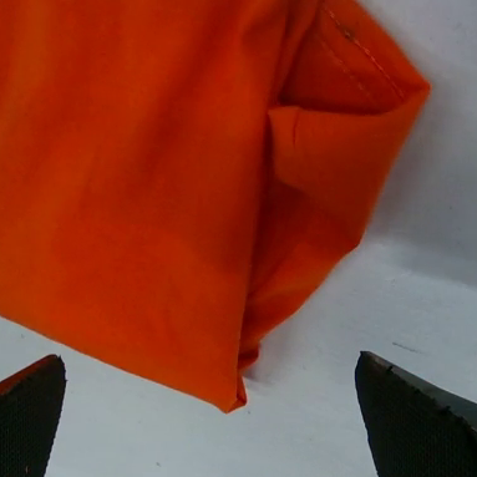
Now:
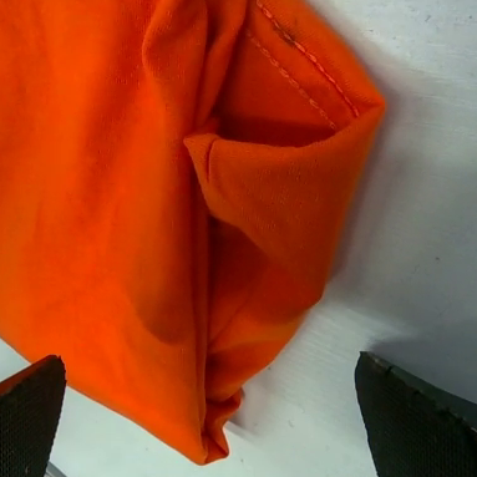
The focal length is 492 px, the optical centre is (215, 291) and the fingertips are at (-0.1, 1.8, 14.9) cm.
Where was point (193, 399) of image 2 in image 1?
[233, 347]
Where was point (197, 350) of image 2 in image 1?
[243, 301]
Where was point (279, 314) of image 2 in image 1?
[320, 260]
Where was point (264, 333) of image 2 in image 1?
[302, 279]
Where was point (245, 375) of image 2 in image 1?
[273, 324]
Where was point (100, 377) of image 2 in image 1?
[137, 338]
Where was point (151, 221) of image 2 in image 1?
[224, 183]
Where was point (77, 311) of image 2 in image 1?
[116, 278]
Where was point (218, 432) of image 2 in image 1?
[240, 383]
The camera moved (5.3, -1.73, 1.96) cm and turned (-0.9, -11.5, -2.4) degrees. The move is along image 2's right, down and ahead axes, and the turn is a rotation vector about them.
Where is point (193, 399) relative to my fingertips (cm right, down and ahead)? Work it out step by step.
Same point in image 1: (233, 347)
Lens distortion: small
Corrected for the turn = (233, 347) rotated by (0.9, 11.5, 2.4) degrees = (332, 343)
Shift in x = 332 - 193 = 139 px
Pixels from centre = 332 - 215 = 117 px
Depth = (focal length * move right - pixels from centre * move ahead) / shift = (492 * 5.3 - 117 * 1.96) / 139 = (2607.6 - 229.32) / 139 = 2378.28 / 139 = 17.1 cm
Right of the camera = (x - centre x) * depth / focal length = (193 - 215) * 17.1 / 492 = -0.8 cm
Down from the camera = (y - centre y) * depth / focal length = (399 - 291) * 17.1 / 492 = 3.8 cm
Offset = (right, down, depth) - fingertips = (-0.8, 3.8, 17.1) - (-0.1, 1.8, 14.9) = (-0.7, 2.0, 2.2) cm
If I closed now, would that point be between the fingertips? no
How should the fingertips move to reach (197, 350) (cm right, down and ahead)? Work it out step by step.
Same point in image 1: (243, 301)
Lens distortion: small
Corrected for the turn = (243, 301) rotated by (0.9, 11.5, 2.4) degrees = (344, 297)
Shift in x = 344 - 197 = 147 px
Pixels from centre = 344 - 215 = 129 px
Depth = (focal length * move right - pixels from centre * move ahead) / shift = (492 * 5.3 - 129 * 1.96) / 147 = (2607.6 - 252.84) / 147 = 2354.76 / 147 = 16.0 cm
Right of the camera = (x - centre x) * depth / focal length = (197 - 215) * 16.0 / 492 = -0.6 cm
Down from the camera = (y - centre y) * depth / focal length = (350 - 291) * 16.0 / 492 = 1.9 cm
Offset = (right, down, depth) - fingertips = (-0.6, 1.9, 16.0) - (-0.1, 1.8, 14.9) = (-0.5, 0.1, 1.1) cm
If I closed now, would that point be between the fingertips? maybe
